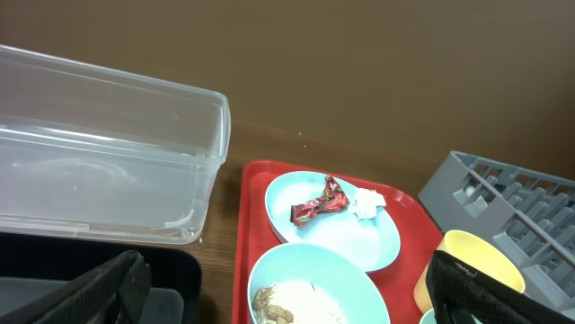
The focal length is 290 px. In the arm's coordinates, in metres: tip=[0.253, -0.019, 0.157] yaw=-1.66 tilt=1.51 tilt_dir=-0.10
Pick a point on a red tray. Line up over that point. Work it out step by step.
Red tray: at (253, 224)
Going straight down, the gripper lands: below the image
Offset right in the image ~ 0.007 m
Offset up in the image ~ 0.204 m
Image right, in the arm's axes = (cos(yaw), sin(yaw)) = (cos(-1.66), sin(-1.66)) = (-0.089, -0.996)
Image up, in the arm's axes = (-sin(yaw), cos(yaw)) = (0.996, -0.089)
Move = offset right * image right + offset up * image up = 0.007 * (-0.089, -0.996) + 0.204 * (0.996, -0.089) = (0.203, -0.025) m
New position = tip + move = (0.253, -0.019) + (0.203, -0.025) = (0.456, -0.044) m
Distance to move = sqrt(0.203**2 + (-0.025)**2) = 0.205 m
Lined up already (within 0.02 m)? 0.205 >= 0.02, so no
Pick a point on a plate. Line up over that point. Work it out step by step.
Plate: at (360, 242)
Going straight down, the gripper lands: below the image
Offset right in the image ~ 0.147 m
Offset up in the image ~ 0.213 m
Image right, in the arm's axes = (cos(yaw), sin(yaw)) = (cos(-1.66), sin(-1.66)) = (-0.089, -0.996)
Image up, in the arm's axes = (-sin(yaw), cos(yaw)) = (0.996, -0.089)
Move = offset right * image right + offset up * image up = 0.147 * (-0.089, -0.996) + 0.213 * (0.996, -0.089) = (0.199, -0.165) m
New position = tip + move = (0.253, -0.019) + (0.199, -0.165) = (0.452, -0.184) m
Distance to move = sqrt(0.199**2 + (-0.165)**2) = 0.259 m
Lined up already (within 0.02 m)? 0.259 >= 0.02, so no
